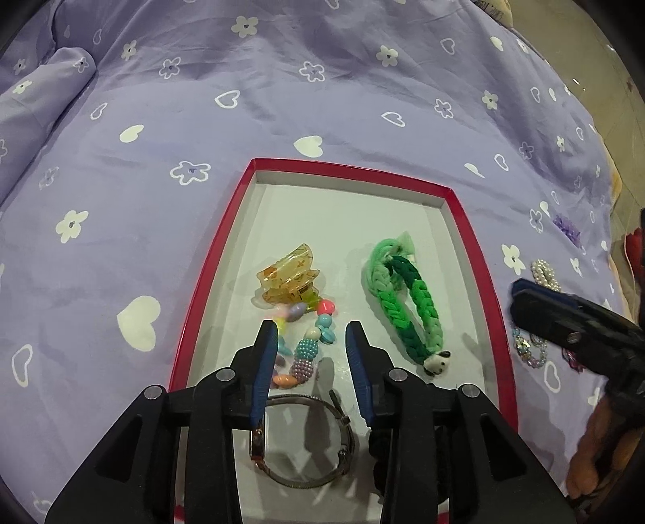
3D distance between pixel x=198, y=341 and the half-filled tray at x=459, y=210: 9.9 inches
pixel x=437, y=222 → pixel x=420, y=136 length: 6.3 inches
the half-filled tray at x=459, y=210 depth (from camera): 8.4 inches
